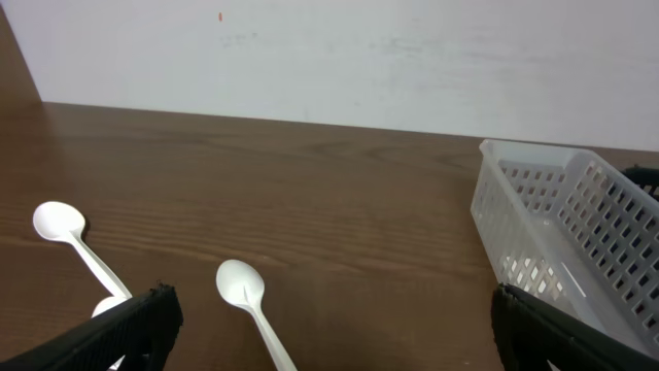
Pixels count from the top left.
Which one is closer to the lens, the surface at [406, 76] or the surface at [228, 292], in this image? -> The surface at [228, 292].
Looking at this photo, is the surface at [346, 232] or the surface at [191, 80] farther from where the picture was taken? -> The surface at [191, 80].
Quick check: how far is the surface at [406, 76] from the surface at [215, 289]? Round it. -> 18 inches.
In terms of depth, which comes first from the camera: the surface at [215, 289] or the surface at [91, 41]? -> The surface at [215, 289].
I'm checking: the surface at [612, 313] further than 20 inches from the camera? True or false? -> False.
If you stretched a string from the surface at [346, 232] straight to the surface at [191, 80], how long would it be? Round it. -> 16 inches.
